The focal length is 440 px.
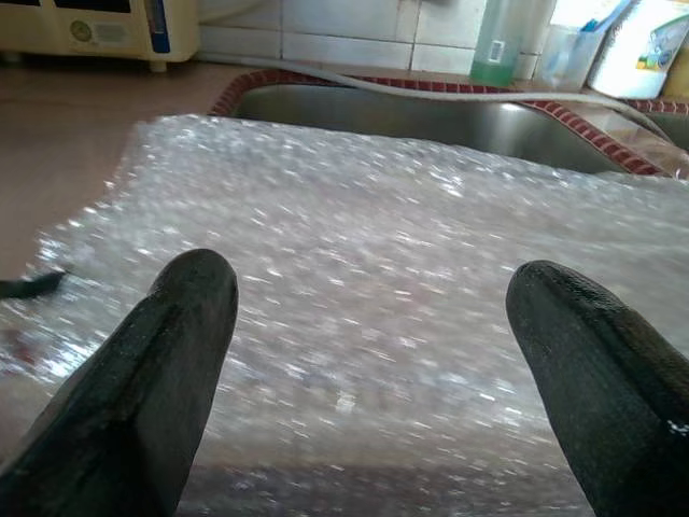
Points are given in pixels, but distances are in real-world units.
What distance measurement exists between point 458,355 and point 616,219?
0.466ft

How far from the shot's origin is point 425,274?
0.187 metres

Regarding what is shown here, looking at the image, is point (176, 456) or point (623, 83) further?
point (623, 83)

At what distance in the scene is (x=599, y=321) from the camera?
7.3 centimetres

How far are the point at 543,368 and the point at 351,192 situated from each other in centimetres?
16.1

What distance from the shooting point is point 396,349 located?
15.9 cm

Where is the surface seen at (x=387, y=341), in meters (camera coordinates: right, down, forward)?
(0.015, 0.031, 0.161)

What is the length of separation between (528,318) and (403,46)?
0.624 metres

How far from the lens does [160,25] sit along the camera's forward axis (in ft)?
1.469

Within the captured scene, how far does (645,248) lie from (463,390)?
14.1 cm

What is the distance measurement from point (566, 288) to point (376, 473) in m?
0.097

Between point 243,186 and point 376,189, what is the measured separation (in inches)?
2.80

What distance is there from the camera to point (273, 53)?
0.616 meters

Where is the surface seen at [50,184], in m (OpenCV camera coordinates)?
(-0.194, -0.047, 0.280)

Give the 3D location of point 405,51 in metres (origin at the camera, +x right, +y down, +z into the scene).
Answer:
(0.085, -0.302, 0.631)

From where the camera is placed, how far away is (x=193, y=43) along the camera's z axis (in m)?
0.499

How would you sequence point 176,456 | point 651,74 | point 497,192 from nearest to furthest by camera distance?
point 176,456
point 497,192
point 651,74

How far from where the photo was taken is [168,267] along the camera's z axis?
3.60 inches

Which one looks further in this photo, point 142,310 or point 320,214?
point 320,214

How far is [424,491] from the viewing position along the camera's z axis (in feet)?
0.480

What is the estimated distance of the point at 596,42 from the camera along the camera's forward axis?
0.565 m

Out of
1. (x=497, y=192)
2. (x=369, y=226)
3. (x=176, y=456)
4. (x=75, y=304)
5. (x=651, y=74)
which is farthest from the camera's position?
(x=651, y=74)

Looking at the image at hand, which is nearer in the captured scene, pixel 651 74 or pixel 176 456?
pixel 176 456
